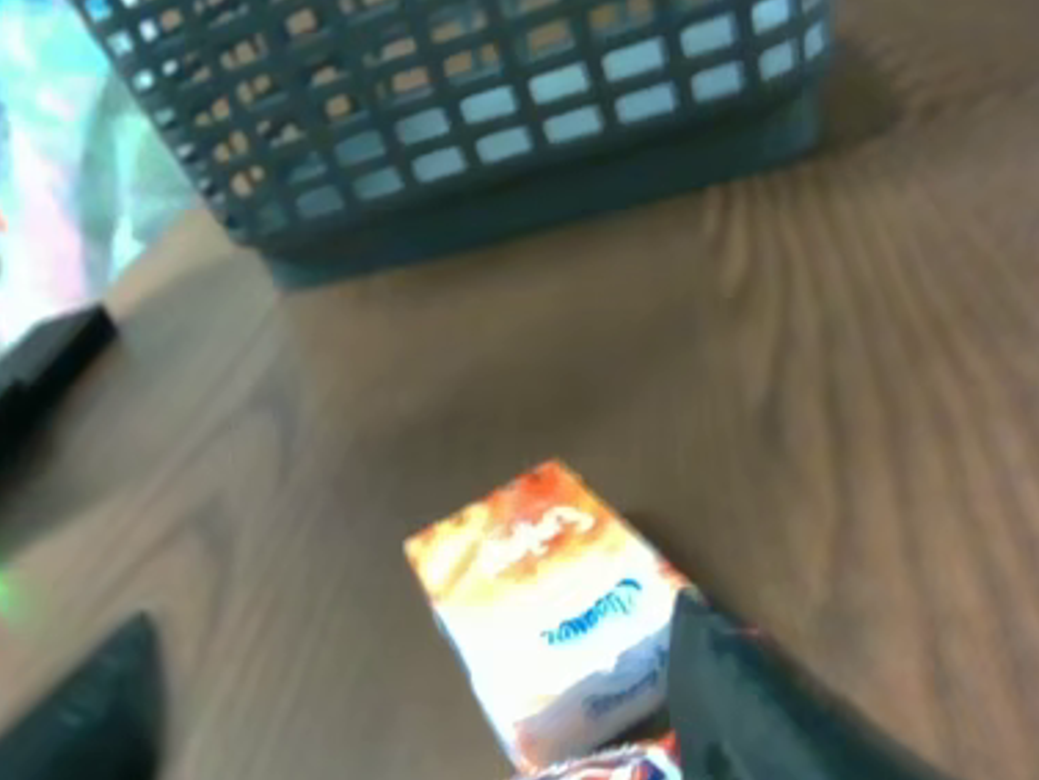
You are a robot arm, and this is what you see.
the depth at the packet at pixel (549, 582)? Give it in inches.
8.5 inches
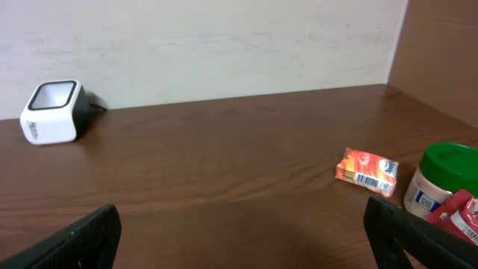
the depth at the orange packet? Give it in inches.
13.1 inches
